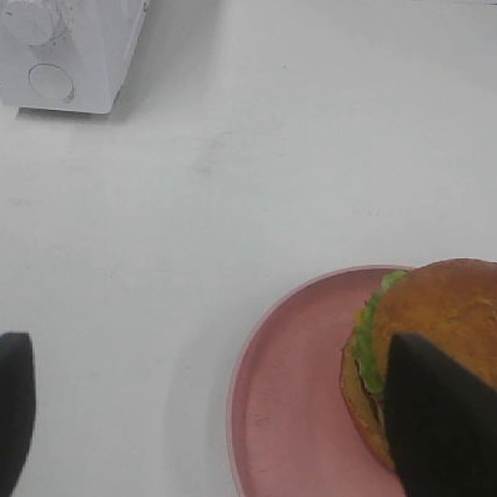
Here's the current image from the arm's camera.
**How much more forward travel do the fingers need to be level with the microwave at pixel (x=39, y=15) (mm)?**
361 mm in the pointing direction.

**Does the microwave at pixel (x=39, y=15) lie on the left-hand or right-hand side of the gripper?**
Left, I think.

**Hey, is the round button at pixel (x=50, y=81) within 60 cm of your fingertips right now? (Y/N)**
Y

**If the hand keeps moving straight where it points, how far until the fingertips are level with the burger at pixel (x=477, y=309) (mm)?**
122 mm from the fingertips.

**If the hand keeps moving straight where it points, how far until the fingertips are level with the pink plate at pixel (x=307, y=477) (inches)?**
Something like 6.2 in.

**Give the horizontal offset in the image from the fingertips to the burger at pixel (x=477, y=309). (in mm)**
For the burger at pixel (x=477, y=309): 110 mm right.

